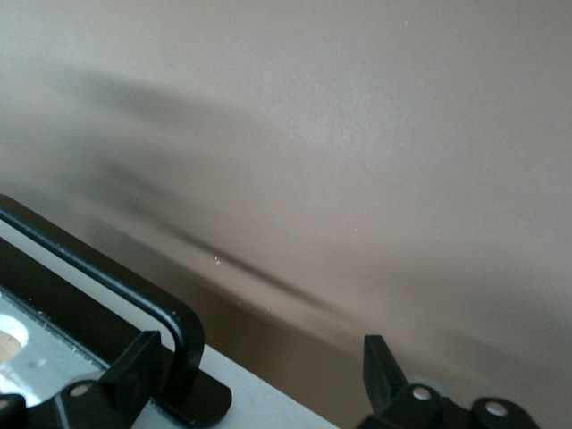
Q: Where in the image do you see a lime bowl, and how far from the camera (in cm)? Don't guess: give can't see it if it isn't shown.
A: can't see it
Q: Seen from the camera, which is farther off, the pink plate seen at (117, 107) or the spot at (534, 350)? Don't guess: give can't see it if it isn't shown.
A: can't see it
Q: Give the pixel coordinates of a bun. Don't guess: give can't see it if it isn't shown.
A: can't see it
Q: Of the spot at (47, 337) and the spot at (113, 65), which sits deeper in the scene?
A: The spot at (113, 65).
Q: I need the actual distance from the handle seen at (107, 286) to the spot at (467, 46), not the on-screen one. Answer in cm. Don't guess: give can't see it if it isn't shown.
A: 25.4 cm.
